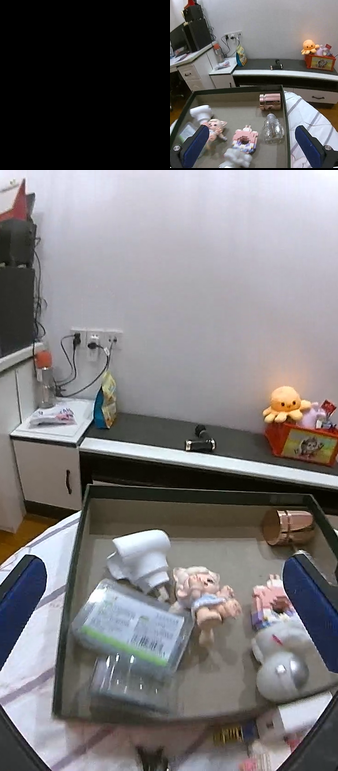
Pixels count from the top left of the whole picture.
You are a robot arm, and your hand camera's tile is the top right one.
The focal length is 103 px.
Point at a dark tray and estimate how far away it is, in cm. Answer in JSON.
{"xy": [287, 133], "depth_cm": 17.3}
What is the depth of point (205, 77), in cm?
108.4
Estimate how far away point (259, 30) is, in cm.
99.1
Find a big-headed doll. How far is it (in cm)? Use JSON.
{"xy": [216, 127], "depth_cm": 21.5}
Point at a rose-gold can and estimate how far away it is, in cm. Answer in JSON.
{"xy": [270, 101], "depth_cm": 24.8}
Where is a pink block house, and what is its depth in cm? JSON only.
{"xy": [245, 138], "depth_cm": 20.1}
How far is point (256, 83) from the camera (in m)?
1.079
